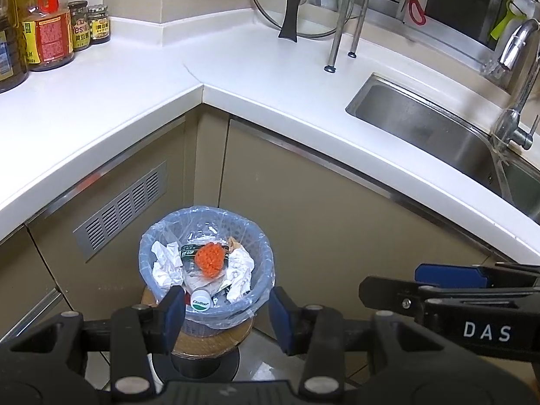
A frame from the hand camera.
Q: Swinging the camera left or right: which one points it more away from the grey vent grille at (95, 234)?
A: right
Q: Does the left side of the frame lie nearer to the grey vent grille than the right side does?
A: yes
